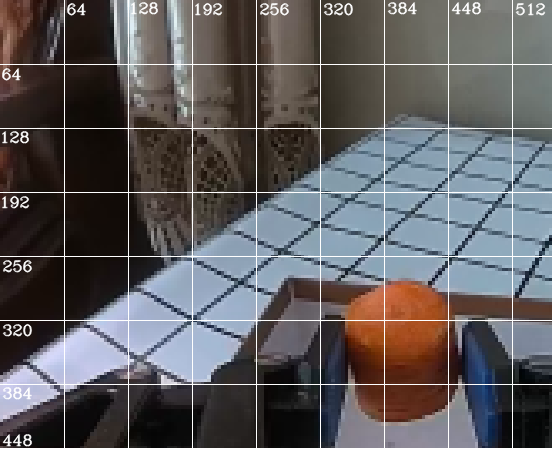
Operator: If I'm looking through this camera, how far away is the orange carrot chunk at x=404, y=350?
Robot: 13.4 centimetres.
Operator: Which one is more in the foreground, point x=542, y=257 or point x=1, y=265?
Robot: Point x=542, y=257.
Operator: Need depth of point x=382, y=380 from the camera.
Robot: 13.6 centimetres.
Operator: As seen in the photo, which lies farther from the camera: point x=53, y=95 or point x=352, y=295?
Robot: Point x=53, y=95.
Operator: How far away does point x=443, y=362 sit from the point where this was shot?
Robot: 13.4 centimetres.
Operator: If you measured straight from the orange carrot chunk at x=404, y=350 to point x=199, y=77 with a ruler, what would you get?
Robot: 46.3 centimetres.
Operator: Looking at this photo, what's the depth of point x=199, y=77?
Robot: 55.8 centimetres.
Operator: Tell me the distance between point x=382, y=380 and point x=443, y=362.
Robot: 1.4 centimetres.
